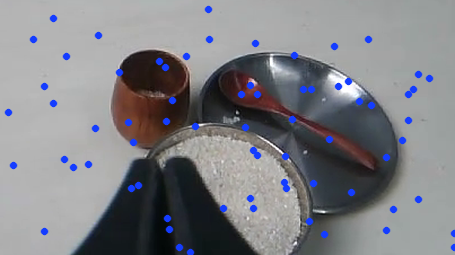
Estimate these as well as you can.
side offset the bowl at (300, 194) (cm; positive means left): -12
